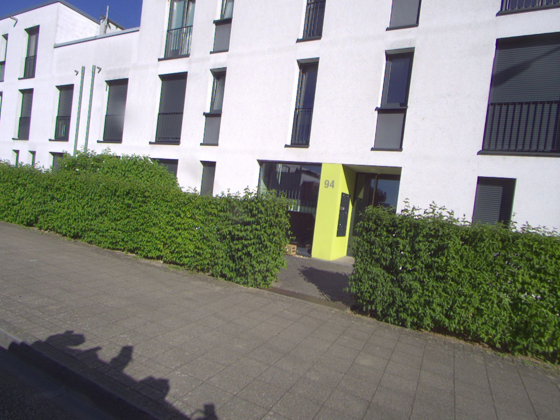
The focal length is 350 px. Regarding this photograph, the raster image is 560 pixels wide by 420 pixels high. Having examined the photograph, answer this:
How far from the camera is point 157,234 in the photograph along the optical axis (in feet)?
22.2

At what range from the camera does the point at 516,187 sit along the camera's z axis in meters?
7.13

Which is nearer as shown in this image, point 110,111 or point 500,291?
point 500,291

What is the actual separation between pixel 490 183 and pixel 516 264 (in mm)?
3997

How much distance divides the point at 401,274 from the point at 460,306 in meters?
0.81

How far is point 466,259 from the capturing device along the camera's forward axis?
4311 mm

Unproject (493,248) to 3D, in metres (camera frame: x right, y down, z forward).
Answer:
(2.58, 0.45, 4.17)

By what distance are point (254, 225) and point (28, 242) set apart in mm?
5280

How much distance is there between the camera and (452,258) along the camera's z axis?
4.38 metres

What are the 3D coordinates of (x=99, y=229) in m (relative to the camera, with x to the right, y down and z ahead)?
(-4.02, 0.41, 7.64)

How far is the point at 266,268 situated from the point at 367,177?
528 centimetres

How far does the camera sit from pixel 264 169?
10.6 m

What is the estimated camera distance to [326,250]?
8970mm

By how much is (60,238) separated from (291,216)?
5814mm

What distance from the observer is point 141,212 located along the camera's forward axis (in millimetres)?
7028

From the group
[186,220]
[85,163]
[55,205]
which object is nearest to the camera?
[186,220]

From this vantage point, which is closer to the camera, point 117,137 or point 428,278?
point 428,278

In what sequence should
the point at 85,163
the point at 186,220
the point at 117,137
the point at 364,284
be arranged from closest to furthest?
the point at 364,284 → the point at 186,220 → the point at 85,163 → the point at 117,137

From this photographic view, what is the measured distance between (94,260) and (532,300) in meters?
6.90

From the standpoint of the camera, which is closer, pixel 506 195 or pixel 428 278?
pixel 428 278

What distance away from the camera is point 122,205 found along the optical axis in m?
7.29

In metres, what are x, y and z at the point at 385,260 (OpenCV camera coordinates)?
(1.47, 0.67, 4.79)

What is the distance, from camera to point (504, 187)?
7337 mm
